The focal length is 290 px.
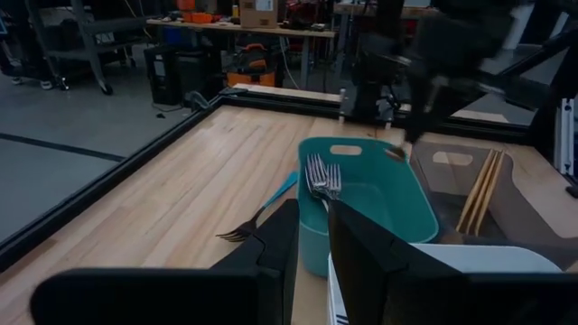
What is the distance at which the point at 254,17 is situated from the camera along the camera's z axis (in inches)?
102.64

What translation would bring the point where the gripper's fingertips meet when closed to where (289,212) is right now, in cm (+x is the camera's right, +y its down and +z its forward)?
(-1.1, -0.4, -1.8)

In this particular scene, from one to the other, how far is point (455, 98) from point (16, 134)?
124.07 inches

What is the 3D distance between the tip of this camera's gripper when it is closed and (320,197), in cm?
31.9

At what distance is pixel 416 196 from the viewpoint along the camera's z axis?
1.114 feet

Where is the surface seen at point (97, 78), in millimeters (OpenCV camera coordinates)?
(-2164, -978, 3249)

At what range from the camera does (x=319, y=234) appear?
0.946 feet

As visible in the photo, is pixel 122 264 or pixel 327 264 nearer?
pixel 327 264

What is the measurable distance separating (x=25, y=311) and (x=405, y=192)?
0.428 meters

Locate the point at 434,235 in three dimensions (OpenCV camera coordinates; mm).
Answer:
(138, 67, 279)

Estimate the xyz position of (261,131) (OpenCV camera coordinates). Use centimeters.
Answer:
(-6.4, -7.4, 64.0)

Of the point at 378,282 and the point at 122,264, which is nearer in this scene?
the point at 378,282

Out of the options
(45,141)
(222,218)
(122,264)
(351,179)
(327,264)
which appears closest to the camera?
(327,264)

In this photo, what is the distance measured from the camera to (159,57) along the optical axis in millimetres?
2888

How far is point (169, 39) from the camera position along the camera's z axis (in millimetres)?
3129

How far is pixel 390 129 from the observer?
0.670 metres

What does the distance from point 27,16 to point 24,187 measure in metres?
2.519

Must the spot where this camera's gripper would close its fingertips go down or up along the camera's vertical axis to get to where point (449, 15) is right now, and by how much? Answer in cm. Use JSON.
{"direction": "up", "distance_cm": 16.3}

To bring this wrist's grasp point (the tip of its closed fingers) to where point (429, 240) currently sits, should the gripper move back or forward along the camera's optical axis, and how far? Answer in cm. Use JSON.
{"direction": "forward", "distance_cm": 16.7}

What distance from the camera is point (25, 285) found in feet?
0.989

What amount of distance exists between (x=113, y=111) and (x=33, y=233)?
2.941 meters

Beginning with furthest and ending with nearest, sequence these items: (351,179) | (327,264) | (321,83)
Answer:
1. (321,83)
2. (351,179)
3. (327,264)

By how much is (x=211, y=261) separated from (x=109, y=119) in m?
2.864

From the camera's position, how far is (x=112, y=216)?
395 mm

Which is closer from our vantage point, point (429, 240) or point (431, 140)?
point (429, 240)

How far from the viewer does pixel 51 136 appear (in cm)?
234.0

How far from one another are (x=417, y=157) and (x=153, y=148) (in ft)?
1.497
